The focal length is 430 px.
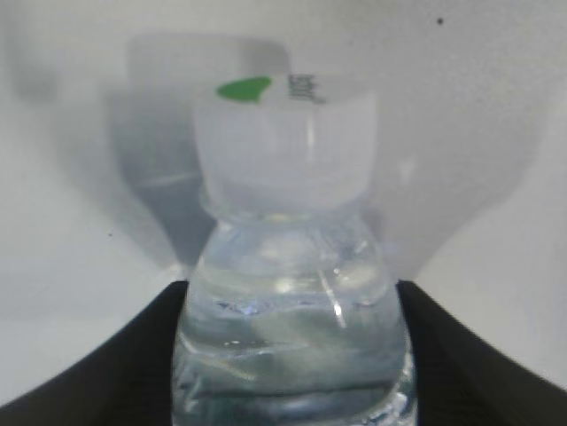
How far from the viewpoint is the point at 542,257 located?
0.125m

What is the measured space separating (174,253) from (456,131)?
3.30 inches

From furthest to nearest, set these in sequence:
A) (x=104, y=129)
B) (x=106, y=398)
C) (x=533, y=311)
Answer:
(x=533, y=311)
(x=104, y=129)
(x=106, y=398)

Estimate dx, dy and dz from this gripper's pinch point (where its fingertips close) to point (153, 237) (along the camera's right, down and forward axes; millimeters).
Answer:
(-40, -21, 4)

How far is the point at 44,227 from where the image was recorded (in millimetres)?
124

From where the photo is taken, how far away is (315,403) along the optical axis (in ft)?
0.290

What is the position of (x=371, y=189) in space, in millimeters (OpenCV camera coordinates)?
(23, -2, 116)

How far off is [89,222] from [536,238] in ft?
0.409

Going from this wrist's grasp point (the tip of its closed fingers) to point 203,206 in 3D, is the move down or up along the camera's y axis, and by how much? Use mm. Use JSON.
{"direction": "up", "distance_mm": 29}

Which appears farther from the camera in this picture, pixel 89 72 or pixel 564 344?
pixel 564 344

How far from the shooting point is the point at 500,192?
116 mm

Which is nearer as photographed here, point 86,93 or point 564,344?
point 86,93

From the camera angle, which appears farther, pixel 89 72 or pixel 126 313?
pixel 126 313

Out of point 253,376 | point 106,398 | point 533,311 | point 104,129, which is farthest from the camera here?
point 533,311

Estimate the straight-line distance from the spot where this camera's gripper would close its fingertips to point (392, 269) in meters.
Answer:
0.032

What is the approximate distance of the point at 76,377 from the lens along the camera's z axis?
0.074m

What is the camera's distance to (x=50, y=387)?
0.234 feet

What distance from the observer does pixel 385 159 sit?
11.3 centimetres

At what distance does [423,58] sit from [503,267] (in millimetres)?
66

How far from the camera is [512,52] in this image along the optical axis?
101 millimetres

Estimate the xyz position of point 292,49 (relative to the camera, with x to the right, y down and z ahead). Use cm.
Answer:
(0.2, -3.5, 10.1)

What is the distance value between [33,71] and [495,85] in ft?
0.360

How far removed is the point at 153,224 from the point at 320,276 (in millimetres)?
53

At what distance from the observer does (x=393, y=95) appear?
10.6 centimetres

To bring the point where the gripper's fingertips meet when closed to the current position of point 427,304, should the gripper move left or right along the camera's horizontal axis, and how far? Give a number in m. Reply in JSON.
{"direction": "right", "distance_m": 0.031}

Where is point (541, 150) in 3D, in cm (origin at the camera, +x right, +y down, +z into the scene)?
(6.5, -1.2, 11.1)

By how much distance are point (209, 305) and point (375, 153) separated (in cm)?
5.5
